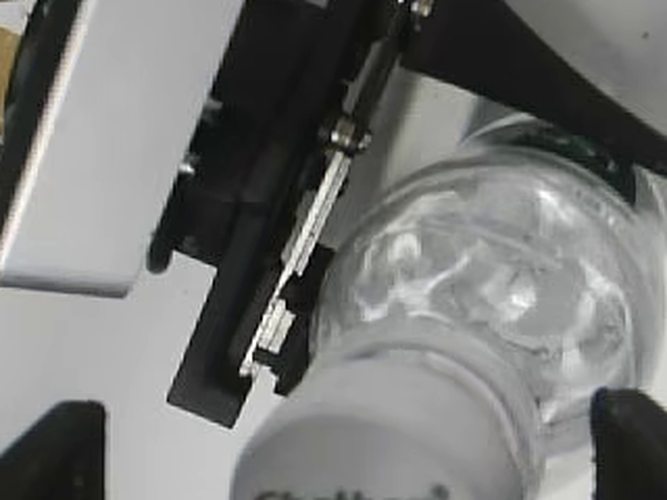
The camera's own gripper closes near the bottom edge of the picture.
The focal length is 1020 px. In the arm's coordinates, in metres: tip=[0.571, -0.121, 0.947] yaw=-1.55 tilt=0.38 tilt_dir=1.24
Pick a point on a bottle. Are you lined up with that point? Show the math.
Bottle: at (495, 292)
Going straight down, the gripper lands at: (349, 478)
Offset right in the picture ≈ 0.009 m
Offset up in the picture ≈ 0.013 m
Picture right, in the arm's axes = (cos(yaw), sin(yaw)) = (cos(-1.55), sin(-1.55)) = (0.021, -1.000)
Picture up, in the arm's axes = (-sin(yaw), cos(yaw)) = (1.000, 0.021)
Move = offset right × picture right + offset up × picture up = 0.009 × (0.021, -1.000) + 0.013 × (1.000, 0.021) = (0.013, -0.009) m
New position = tip + move = (0.571, -0.121) + (0.013, -0.009) = (0.584, -0.130) m
Length of the move = √(0.013² + (-0.009)²) = 0.016 m
Lined up (within 0.02 m)? 0.016 < 0.02, so yes
